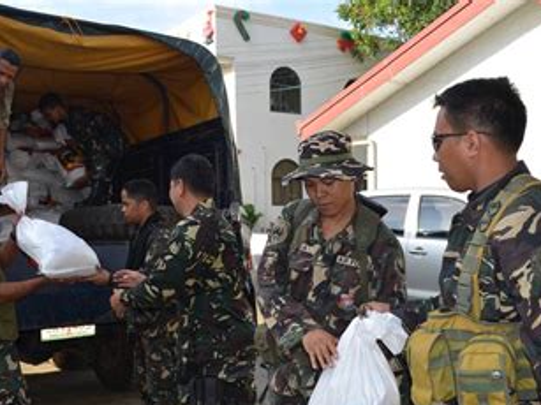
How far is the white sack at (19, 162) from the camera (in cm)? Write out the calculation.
Edge pixels: (7, 162), (32, 162)
Actual span ≈ 19.2 cm
Span in pixels = 32 − 7 = 25 px
Focal length ≈ 740 px
Distance = focal length × actual span ÷ span in pixels = 740 × 19.2 ÷ 25 = 568.3 cm
